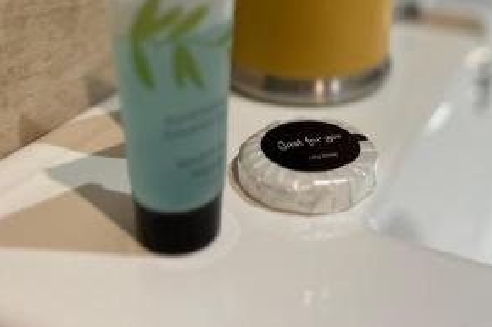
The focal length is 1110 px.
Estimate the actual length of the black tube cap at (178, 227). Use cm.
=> About 2.9 cm.
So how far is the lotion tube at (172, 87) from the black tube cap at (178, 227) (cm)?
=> About 5.2 cm.
